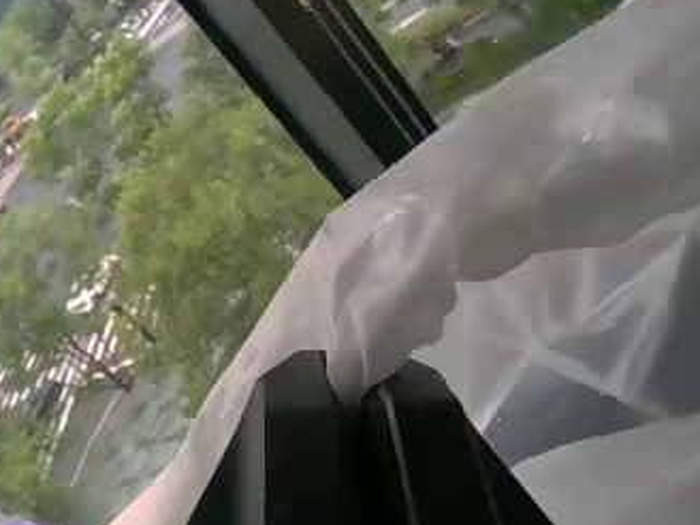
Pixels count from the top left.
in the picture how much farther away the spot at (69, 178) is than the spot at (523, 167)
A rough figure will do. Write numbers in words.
Seventy-eight centimetres.
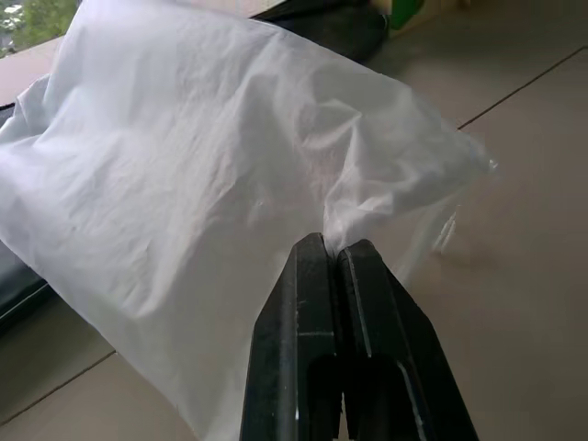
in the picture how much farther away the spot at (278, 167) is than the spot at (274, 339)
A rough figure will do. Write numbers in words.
Seven centimetres.
